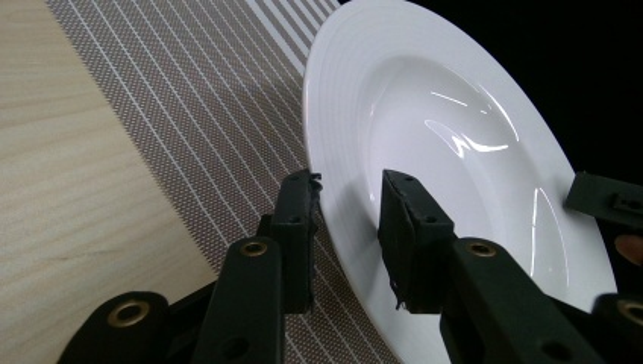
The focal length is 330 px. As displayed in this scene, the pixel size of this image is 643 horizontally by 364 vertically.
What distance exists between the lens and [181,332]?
0.206ft

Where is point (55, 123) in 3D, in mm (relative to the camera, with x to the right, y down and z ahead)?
(-128, -28, 157)

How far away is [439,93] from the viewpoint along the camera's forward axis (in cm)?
20.3

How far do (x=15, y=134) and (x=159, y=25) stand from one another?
120 mm

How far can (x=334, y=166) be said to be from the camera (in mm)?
108

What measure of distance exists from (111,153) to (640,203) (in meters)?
0.288

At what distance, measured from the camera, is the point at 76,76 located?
0.571 ft

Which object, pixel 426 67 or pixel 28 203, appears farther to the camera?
pixel 426 67

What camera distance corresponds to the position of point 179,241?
16.1 cm

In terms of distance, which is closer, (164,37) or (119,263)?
(119,263)

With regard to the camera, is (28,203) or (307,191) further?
(28,203)

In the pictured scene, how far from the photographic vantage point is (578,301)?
0.606 feet

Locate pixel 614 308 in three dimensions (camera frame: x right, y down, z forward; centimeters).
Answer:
(5.2, 2.2, 5.8)

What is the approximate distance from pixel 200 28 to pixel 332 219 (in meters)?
0.217

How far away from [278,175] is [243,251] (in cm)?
14.7

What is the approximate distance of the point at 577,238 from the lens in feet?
0.660

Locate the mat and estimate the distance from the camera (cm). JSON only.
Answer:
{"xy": [205, 114], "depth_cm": 20.7}

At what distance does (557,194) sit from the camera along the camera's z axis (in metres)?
0.212
